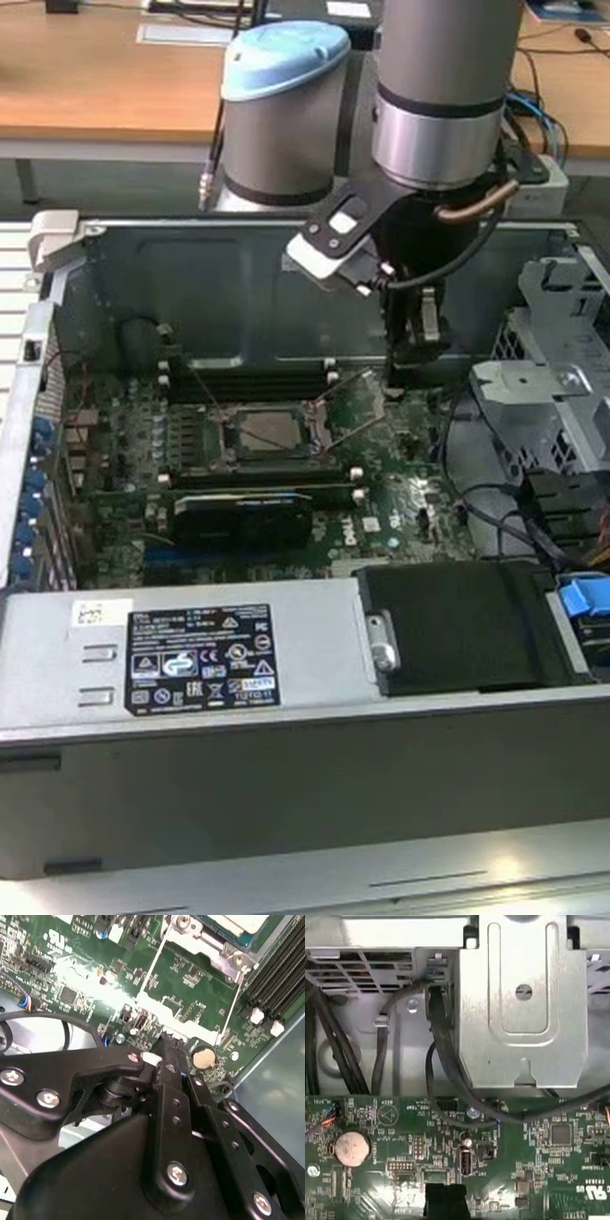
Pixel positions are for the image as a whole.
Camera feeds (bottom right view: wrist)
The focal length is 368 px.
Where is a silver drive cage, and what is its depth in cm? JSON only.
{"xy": [521, 967], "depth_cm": 13.7}
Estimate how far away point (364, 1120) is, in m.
0.218
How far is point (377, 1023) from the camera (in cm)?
23.0
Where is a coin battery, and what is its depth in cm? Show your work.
Pixel: (352, 1148)
Edge pixels: (339, 1136), (364, 1161)
Size in the image = √((364 - 339)² + (1161 - 1136)²) = 35 px
Actual size ≈ 2.0 cm
Distance from the camera = focal length · actual size / size in the image = 368 · 2.0 / 35 = 21.0 cm
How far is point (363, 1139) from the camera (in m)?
0.211
